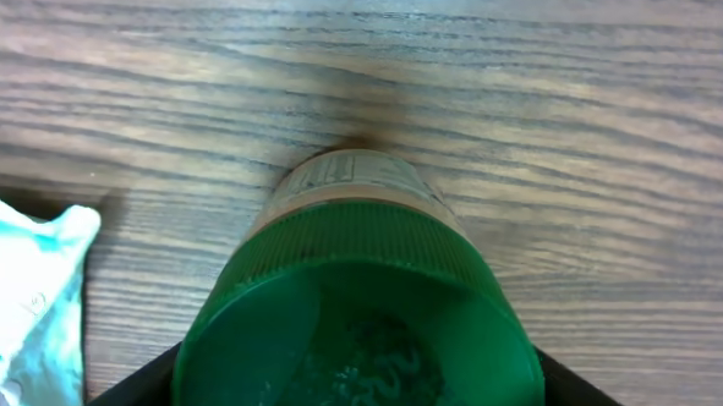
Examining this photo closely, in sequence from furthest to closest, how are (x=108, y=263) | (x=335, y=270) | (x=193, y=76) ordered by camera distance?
(x=108, y=263), (x=193, y=76), (x=335, y=270)

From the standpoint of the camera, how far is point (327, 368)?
2.71 inches

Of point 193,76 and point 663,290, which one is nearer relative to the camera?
point 193,76

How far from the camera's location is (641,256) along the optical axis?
0.505ft

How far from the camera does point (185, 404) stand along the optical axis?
68 millimetres

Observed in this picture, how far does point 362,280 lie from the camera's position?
0.205ft

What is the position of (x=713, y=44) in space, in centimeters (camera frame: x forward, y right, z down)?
(13.0, 11.6, -5.2)

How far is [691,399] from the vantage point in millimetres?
176

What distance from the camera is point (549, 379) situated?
69mm

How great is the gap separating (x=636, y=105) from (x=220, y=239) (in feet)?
0.51

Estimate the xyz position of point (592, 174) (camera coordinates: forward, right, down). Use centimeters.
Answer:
(14.3, 8.4, -1.0)

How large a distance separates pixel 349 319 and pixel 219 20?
0.11 meters

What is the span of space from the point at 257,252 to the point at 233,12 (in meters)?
0.09

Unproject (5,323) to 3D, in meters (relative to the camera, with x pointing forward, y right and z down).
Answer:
(0.124, -0.112, 0.038)

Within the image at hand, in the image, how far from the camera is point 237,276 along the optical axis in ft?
0.21

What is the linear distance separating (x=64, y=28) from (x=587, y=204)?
0.618ft

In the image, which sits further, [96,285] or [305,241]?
[96,285]

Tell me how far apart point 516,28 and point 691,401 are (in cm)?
18.3

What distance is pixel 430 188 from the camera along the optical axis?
0.472 ft

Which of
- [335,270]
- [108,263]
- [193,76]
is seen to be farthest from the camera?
[108,263]

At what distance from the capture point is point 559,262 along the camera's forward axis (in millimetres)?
154

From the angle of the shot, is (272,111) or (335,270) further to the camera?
(272,111)

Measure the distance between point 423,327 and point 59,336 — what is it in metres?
0.15
